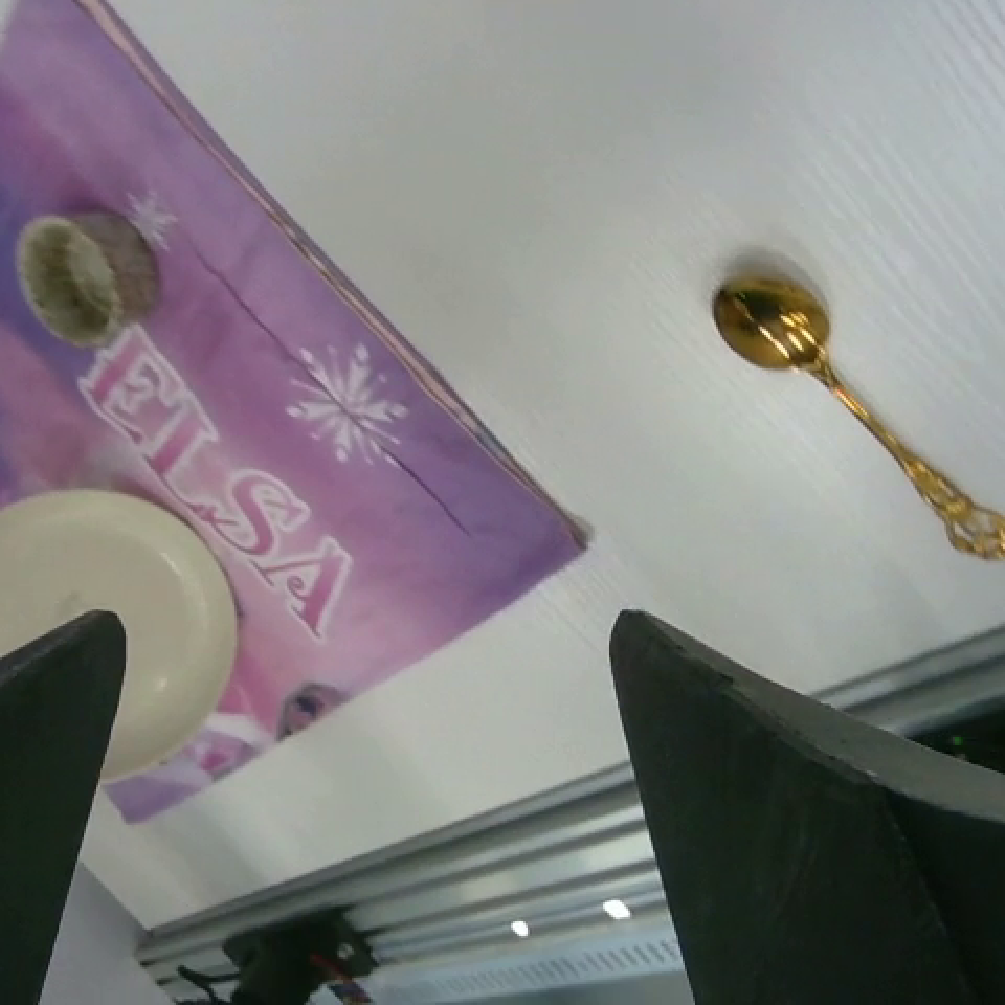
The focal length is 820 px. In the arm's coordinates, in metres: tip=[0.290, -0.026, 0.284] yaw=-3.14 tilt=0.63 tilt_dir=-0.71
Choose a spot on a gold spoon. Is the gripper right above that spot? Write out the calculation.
Gold spoon: at (773, 323)
Where the gripper would land: (660, 316)
Offset right in the image ≈ 0.046 m
Offset up in the image ≈ 0.008 m
Image right, in the arm's axes = (cos(yaw), sin(yaw)) = (cos(-3.14), sin(-3.14)) = (-1.000, -0.002)
Image up, in the arm's axes = (-sin(yaw), cos(yaw)) = (0.002, -1.000)
Move = offset right * image right + offset up * image up = 0.046 * (-1.000, -0.002) + 0.008 * (0.002, -1.000) = (-0.046, -0.008) m
Goal = tip + move = (0.290, -0.026) + (-0.046, -0.008) = (0.244, -0.034) m
Length of the move = sqrt((-0.046)^2 + (-0.008)^2) = 0.047 m
Lined up (within 0.02 m)? 0.047 >= 0.02, so no
